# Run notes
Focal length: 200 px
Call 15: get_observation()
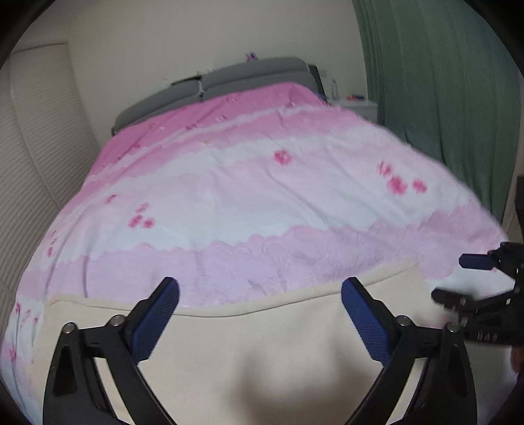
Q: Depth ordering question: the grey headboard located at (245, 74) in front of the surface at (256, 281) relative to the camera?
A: no
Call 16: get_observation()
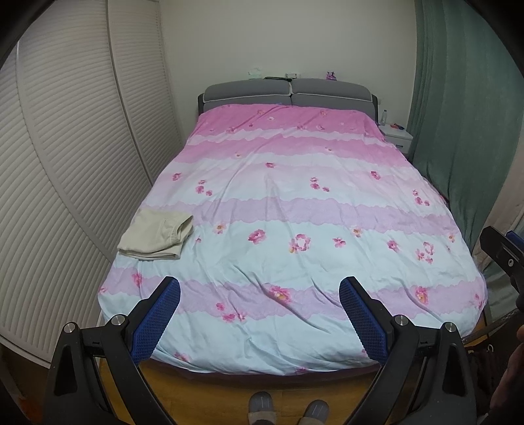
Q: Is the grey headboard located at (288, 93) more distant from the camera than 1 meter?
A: yes
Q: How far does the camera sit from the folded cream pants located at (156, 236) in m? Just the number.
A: 0.7
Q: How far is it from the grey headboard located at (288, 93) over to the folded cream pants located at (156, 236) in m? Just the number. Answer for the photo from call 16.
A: 1.8
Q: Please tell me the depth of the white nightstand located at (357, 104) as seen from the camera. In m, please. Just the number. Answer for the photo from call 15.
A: 1.5
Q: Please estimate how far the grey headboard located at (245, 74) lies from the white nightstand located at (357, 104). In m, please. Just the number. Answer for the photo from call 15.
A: 1.0
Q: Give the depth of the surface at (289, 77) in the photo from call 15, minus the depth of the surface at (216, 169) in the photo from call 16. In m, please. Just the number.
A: 0.2
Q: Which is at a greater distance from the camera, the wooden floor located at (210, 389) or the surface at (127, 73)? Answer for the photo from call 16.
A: surface at (127, 73)
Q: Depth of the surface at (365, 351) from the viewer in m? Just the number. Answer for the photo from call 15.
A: 0.2
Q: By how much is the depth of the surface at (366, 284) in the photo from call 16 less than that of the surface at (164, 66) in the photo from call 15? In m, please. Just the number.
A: 0.7
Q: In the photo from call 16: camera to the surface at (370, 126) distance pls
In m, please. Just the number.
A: 1.4
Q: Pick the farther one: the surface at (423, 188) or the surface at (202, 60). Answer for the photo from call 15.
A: surface at (202, 60)
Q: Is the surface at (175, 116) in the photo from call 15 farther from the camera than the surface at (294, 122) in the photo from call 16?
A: no
